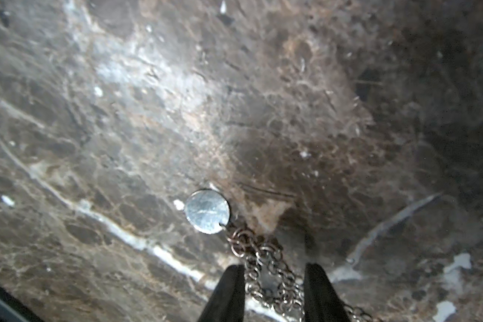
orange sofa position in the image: Not in this picture
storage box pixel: No storage box visible
